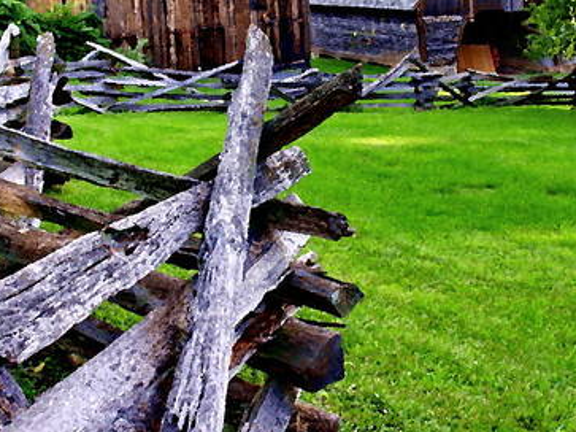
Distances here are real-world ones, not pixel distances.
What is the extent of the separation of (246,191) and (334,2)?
31798 mm

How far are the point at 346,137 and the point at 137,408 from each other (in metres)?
12.3

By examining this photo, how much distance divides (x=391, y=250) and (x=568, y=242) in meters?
2.10

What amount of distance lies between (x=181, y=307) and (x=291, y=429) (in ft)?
4.86

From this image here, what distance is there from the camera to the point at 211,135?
48.3 ft

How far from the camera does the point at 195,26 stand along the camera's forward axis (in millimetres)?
26698

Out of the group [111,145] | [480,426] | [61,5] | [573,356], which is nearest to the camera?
[480,426]

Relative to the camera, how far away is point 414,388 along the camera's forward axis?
573 centimetres

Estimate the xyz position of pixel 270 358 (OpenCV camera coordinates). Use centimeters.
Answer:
(-9, 72, 431)

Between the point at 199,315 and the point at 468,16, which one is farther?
the point at 468,16

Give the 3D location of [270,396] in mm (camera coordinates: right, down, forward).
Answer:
(-91, 929, 4371)

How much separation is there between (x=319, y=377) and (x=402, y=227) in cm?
551

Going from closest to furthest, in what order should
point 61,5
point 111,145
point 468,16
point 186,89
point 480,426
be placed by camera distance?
point 480,426
point 111,145
point 186,89
point 61,5
point 468,16

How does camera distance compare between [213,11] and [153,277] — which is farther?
[213,11]

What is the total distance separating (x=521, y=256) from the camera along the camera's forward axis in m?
8.77

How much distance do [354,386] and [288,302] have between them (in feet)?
5.15

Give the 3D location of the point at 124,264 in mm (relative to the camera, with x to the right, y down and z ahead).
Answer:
(-638, 189, 3276)

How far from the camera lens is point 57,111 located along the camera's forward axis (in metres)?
17.4

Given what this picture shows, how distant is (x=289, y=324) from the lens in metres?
4.47

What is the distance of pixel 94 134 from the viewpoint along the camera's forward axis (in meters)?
14.6

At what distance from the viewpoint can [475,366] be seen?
6090mm

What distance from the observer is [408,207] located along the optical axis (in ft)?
34.5

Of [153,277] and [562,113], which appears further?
[562,113]
